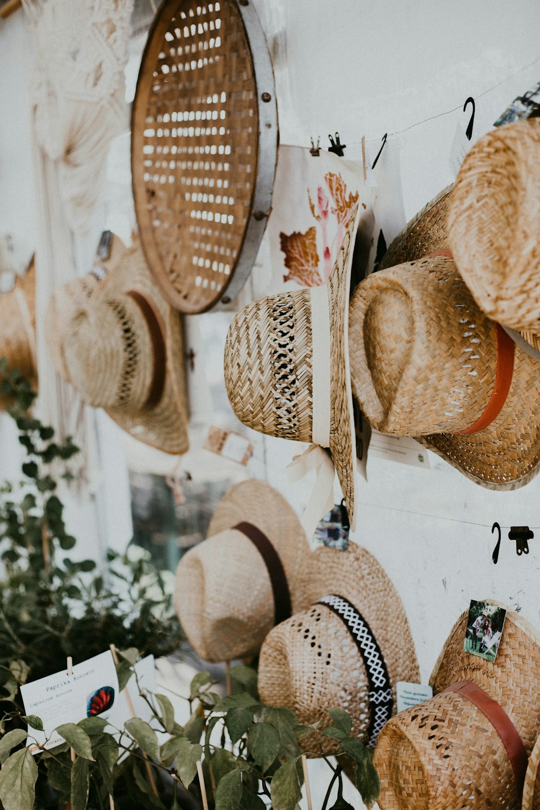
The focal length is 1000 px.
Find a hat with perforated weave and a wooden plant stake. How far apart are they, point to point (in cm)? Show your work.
Hat with perforated weave: at (129, 354), depth ~ 151.0 cm
Wooden plant stake: at (134, 714), depth ~ 118.9 cm
Difference across the image ~ 44.6 cm
Depth difference = 151.0 - 118.9 = 32.1 cm
Total distance = sqrt(difference across the image**2 + depth difference**2) = sqrt(44.6**2 + 32.1**2) = 55.0 cm
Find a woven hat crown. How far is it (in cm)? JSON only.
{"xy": [420, 349], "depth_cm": 92.8}
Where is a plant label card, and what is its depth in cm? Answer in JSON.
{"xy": [71, 698], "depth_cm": 114.9}
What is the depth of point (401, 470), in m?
1.20
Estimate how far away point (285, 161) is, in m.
1.30
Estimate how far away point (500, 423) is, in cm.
98.2
